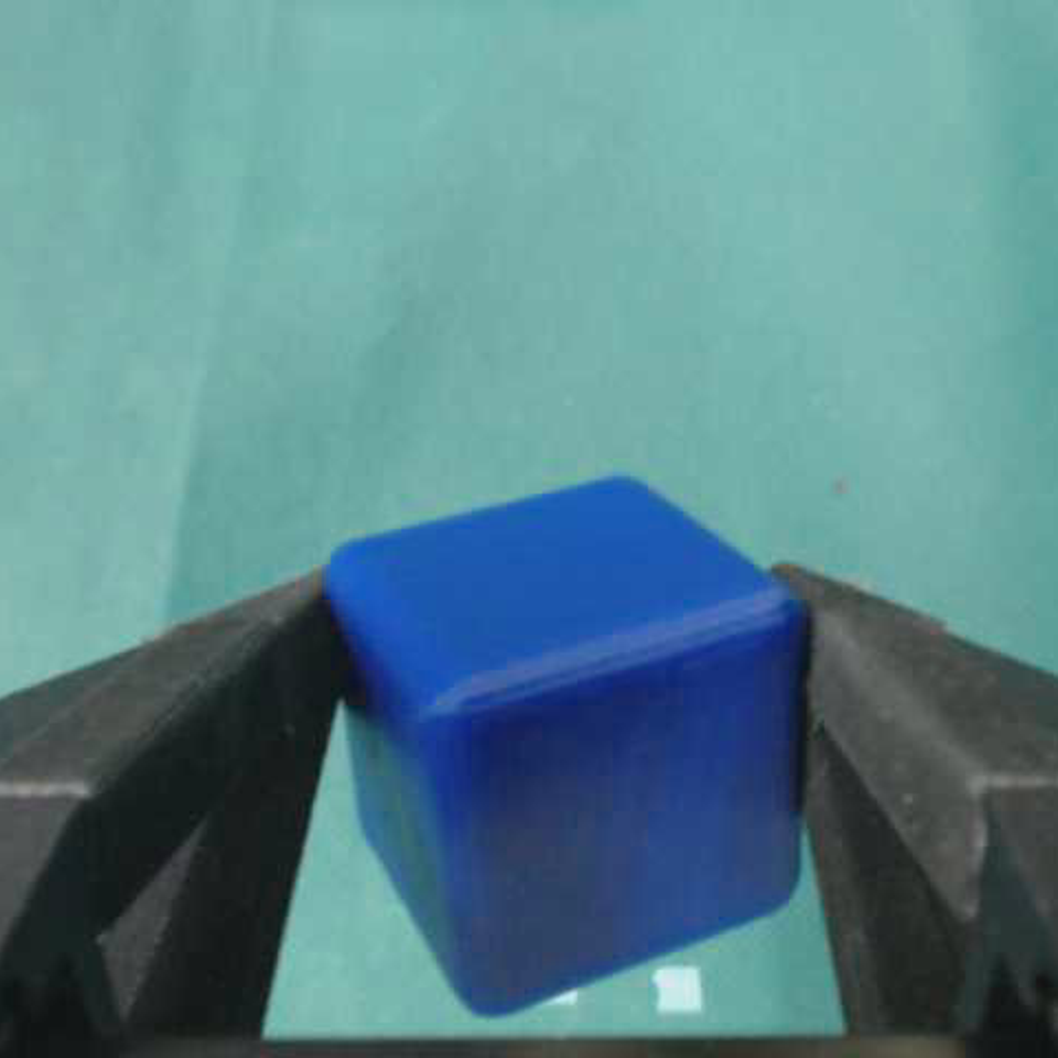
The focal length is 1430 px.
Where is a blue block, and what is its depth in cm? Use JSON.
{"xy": [565, 739], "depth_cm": 12.7}
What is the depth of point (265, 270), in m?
0.281
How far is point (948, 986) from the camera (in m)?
0.116
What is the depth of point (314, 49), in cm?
30.0
